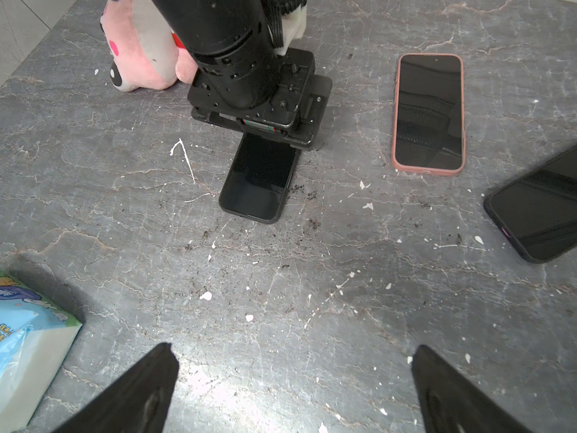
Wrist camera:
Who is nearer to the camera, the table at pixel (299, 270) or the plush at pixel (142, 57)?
table

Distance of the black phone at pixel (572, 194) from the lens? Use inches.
9.1

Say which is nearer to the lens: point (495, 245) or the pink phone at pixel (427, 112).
point (495, 245)

